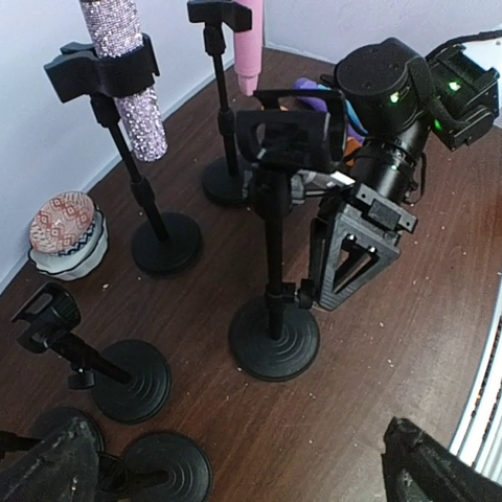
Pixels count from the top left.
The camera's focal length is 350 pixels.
1. Printed on a clear overhead transparency and flipped over, which side of the glitter microphone @ <112, 20> would the pink microphone @ <249, 42> show up on, right or left?
left
2. In Hebrew reading order, which of the pink microphone @ <249, 42> or the glitter microphone @ <112, 20> would be read last?
the glitter microphone
